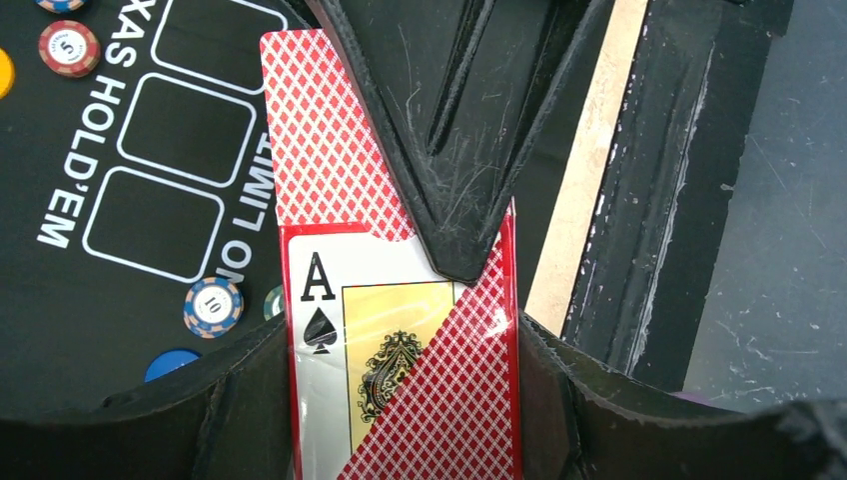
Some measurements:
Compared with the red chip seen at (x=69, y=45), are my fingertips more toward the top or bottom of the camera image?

bottom

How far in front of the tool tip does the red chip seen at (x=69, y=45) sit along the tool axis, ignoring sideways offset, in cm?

24.5 cm

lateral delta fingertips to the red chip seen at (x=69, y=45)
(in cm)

left by 26.4 cm

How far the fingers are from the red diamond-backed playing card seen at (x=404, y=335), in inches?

1.3 in

